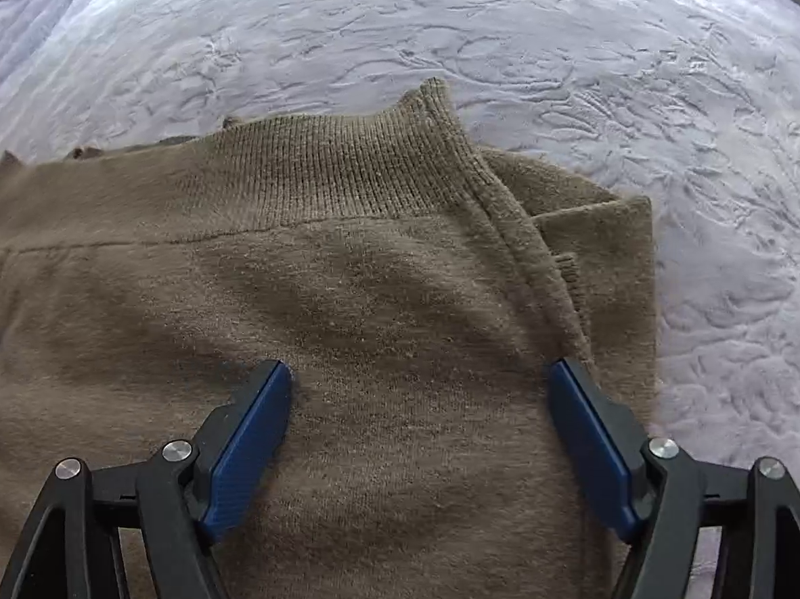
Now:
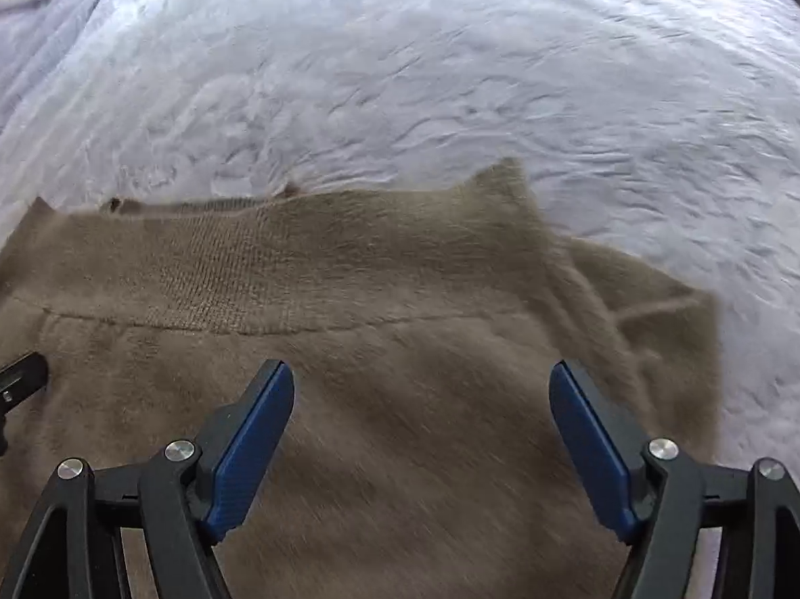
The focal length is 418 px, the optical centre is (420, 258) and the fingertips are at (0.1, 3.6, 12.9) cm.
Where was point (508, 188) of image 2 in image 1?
[431, 104]
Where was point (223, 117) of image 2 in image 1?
[180, 73]
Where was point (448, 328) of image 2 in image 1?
[359, 227]
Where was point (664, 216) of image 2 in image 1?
[597, 136]
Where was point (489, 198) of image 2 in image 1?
[411, 114]
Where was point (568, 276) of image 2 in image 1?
[487, 180]
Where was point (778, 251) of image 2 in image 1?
[727, 174]
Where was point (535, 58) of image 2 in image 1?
[477, 9]
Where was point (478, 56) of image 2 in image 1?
[423, 10]
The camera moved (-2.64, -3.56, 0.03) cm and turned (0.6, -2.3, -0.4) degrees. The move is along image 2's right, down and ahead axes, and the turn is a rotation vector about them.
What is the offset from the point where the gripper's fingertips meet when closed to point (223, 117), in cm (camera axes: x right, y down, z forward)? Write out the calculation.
Match in image 1: (180, 73)
Lens distortion: too large to triangulate
Depth by eye ≈ 25.3 cm
Right of the camera ≈ -13.6 cm
Down from the camera ≈ -9.7 cm
Offset = (right, down, depth) - fingertips = (-13.6, -9.7, 25.3) - (0.1, 3.6, 12.9) = (-13.7, -13.3, 12.4) cm
Would the fingertips close on that exact spot? no
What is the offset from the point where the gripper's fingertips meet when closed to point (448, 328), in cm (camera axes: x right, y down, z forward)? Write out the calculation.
Match in image 1: (359, 227)
Lens distortion: small
Without the rotation = (359, 227) rotated by (-0.6, 2.3, 0.4) degrees = (376, 231)
Shift in y = 231 - 328 = -97 px
Pixels from centre = 231 - 258 = -27 px
Depth = (focal length × move down - pixels from centre × move ahead) / shift = (418 × (-3.56) - (-27) × 0.03) / (-97) = (-1488.08 - (-0.81)) / (-97) = -1487.27 / (-97) = 15.3 cm
Right of the camera = (x - centre x) × depth / focal length = (448 - 420) × 15.3 / 418 = 1.0 cm
Down from the camera = (y - centre y) × depth / focal length = (328 - 258) × 15.3 / 418 = 2.6 cm
Offset = (right, down, depth) - fingertips = (1.0, 2.6, 15.3) - (0.1, 3.6, 12.9) = (0.9, -1.0, 2.4) cm
Would the fingertips close on that exact spot? no
